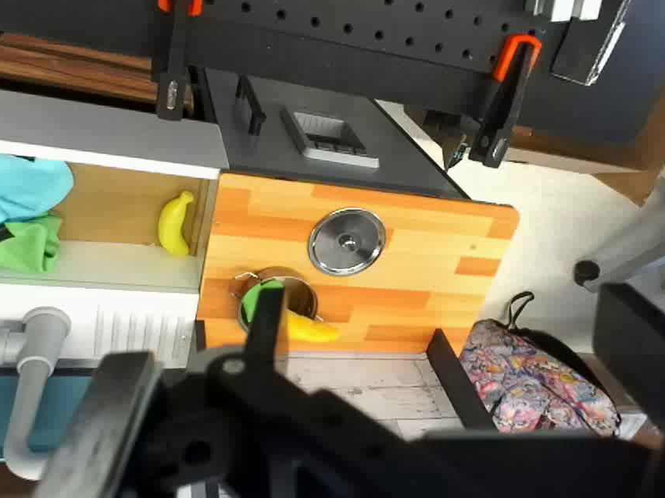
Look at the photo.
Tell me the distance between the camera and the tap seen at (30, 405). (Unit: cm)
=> 55.3 cm.
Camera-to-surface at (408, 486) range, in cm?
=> 7.4 cm.
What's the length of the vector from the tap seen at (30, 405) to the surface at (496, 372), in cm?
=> 120.2 cm.
